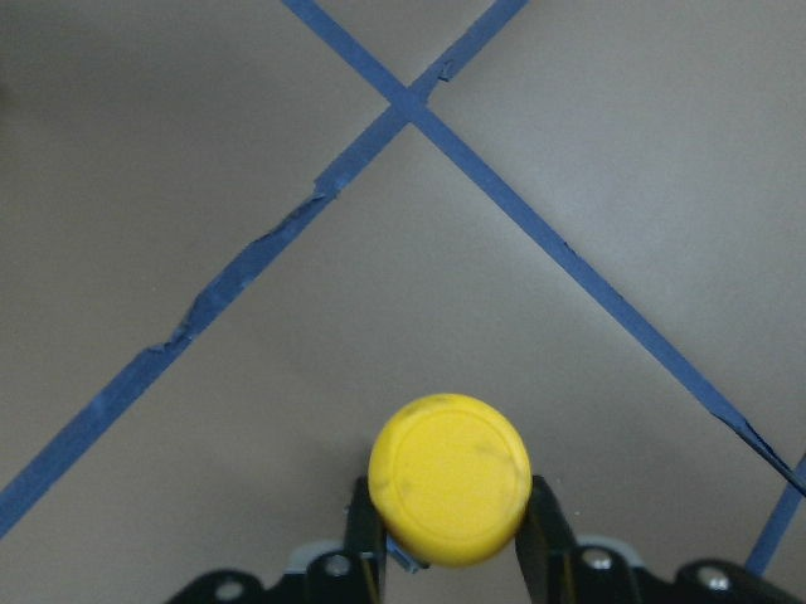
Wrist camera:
**Where is the yellow cap at column 448, row 462 vertically relative to where my hand is pointing, in the wrist camera image, in cm? No need to be exact. Format: JSON Use signs: + is down.**
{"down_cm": -2}

**What's the z-distance of the yellow cap at column 448, row 462 from the camera, in cm? No need to be exact. Format: JSON**
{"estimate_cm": 15}

